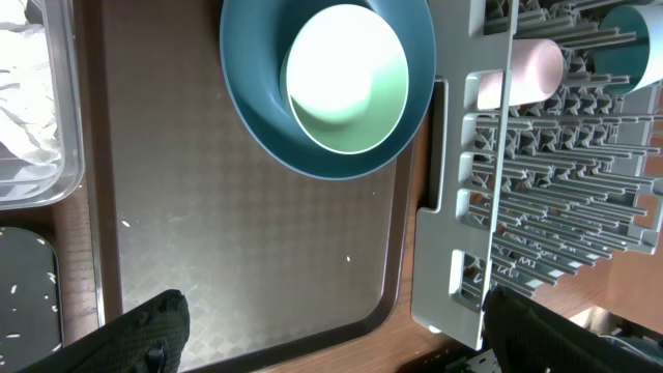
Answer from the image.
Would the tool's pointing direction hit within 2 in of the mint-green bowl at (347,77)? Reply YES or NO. YES
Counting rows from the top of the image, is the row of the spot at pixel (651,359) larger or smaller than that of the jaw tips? The row number is larger for the spot at pixel (651,359).
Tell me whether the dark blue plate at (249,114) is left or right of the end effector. That's left.
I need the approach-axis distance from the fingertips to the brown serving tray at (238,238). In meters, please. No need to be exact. Roughly 0.19 m ahead of the tips.
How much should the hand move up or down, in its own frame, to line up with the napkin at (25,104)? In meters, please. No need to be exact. The up/down offset of the napkin at (25,104) from the tool axis, in the gripper frame, is 0.03 m up.
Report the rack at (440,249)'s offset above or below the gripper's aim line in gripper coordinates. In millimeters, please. For the arm to point straight at the rack at (440,249), its up/down shift in the end effector's frame is 166 mm down.
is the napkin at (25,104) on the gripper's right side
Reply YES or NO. NO
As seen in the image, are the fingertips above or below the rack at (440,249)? The fingertips appear below the rack at (440,249) in the image.
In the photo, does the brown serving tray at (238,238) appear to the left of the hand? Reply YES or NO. YES
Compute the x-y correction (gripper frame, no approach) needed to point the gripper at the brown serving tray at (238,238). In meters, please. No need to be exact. You'd move 0.09 m to the left and 0.11 m down.
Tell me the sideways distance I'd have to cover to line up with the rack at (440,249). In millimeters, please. Close to 125 mm to the right.
